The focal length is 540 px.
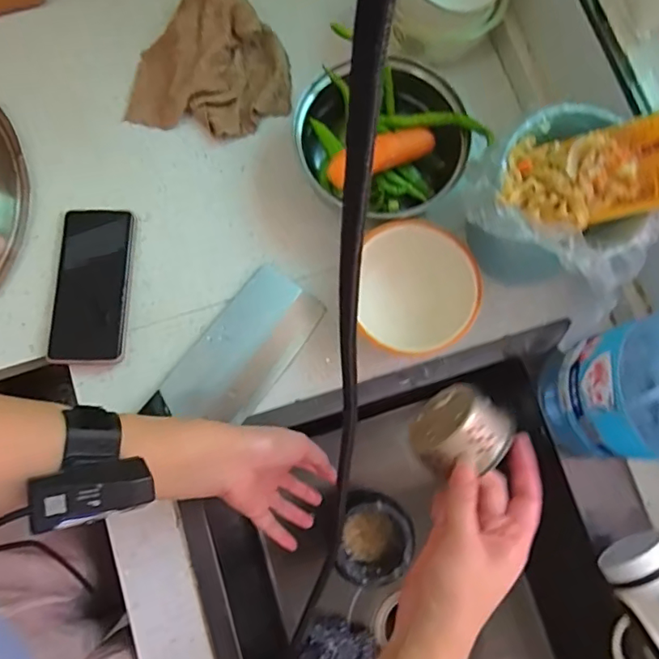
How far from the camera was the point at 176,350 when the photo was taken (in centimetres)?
57.0

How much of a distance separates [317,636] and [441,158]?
58.8cm

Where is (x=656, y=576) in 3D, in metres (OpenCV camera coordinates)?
(0.273, 0.205, 0.449)

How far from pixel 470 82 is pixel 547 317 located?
0.319m

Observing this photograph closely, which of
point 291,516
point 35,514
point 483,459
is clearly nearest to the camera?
point 35,514

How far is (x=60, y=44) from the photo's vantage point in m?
0.658

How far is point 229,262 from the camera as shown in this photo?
57.7 centimetres

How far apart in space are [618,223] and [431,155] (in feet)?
0.671

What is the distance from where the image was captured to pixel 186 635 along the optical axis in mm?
516

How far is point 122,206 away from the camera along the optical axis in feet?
1.915

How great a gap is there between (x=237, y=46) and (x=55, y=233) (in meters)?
0.288

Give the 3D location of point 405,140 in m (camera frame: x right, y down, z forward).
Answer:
(0.078, -0.194, 0.553)

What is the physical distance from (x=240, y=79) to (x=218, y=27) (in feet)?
0.178

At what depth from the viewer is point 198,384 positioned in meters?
0.545

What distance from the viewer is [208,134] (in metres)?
0.599

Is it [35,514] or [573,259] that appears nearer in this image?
[35,514]

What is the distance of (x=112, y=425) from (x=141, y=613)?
0.251 meters

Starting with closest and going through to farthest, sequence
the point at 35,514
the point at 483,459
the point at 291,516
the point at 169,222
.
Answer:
the point at 35,514 < the point at 483,459 < the point at 291,516 < the point at 169,222

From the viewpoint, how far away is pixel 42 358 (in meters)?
0.551

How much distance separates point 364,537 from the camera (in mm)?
666

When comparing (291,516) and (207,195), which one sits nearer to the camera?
(291,516)

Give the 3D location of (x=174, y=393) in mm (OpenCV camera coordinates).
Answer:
(-155, 64, 540)

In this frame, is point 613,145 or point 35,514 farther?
point 613,145
